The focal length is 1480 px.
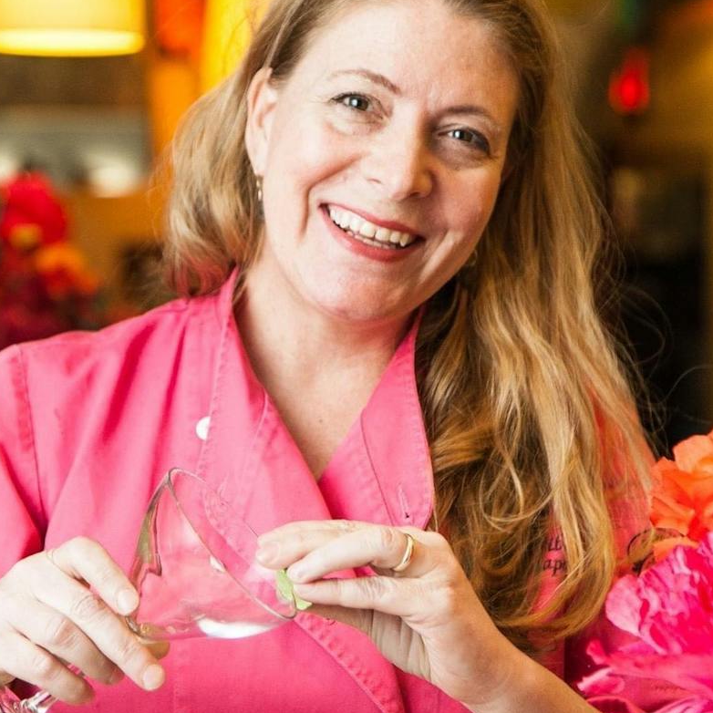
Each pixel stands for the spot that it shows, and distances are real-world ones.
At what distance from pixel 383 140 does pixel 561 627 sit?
0.52 m

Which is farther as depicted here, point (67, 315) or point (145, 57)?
point (145, 57)

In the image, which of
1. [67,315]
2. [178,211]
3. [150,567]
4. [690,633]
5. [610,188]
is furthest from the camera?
[610,188]

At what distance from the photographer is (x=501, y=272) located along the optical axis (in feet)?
5.59

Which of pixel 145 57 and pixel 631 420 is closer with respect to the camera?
pixel 631 420

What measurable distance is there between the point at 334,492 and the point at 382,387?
134mm

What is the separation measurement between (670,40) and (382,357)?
296 inches

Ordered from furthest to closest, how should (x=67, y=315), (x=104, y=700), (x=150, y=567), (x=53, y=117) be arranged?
(x=53, y=117)
(x=67, y=315)
(x=104, y=700)
(x=150, y=567)

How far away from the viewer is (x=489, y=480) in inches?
62.2

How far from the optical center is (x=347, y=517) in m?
1.53

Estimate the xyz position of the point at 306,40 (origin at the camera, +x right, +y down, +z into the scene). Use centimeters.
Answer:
(-5, -33, 155)

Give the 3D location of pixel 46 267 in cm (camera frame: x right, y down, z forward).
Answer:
(-52, -15, 249)

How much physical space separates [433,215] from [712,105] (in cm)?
754

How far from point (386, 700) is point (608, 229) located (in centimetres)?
70

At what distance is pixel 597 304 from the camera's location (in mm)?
1858

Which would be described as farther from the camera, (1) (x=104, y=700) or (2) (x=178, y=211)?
(2) (x=178, y=211)

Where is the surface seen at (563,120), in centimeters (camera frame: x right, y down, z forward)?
(24, -27, 170)

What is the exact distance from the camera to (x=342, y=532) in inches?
40.9

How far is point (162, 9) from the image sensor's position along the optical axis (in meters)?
6.67

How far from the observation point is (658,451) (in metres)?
1.92

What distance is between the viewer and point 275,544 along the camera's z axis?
1.01 meters

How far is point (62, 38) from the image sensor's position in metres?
2.67

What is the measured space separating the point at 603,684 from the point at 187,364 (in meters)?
0.78
